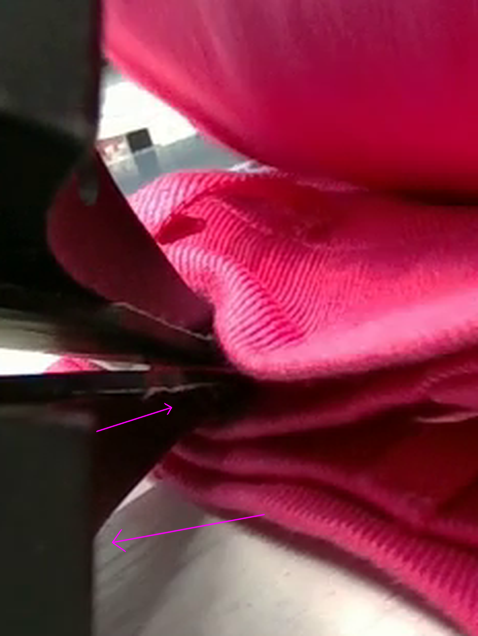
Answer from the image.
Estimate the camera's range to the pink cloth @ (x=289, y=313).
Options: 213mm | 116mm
116mm
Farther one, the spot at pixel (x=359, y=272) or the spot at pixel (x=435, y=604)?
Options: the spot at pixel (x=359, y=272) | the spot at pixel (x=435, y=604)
the spot at pixel (x=359, y=272)
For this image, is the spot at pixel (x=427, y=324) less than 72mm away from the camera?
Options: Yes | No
No
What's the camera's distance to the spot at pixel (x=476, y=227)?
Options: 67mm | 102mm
102mm
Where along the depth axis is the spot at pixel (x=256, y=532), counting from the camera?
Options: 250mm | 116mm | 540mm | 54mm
116mm
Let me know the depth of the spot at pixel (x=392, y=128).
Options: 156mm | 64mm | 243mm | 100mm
100mm
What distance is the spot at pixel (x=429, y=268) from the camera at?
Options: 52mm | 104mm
104mm
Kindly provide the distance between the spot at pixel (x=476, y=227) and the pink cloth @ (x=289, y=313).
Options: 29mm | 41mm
29mm
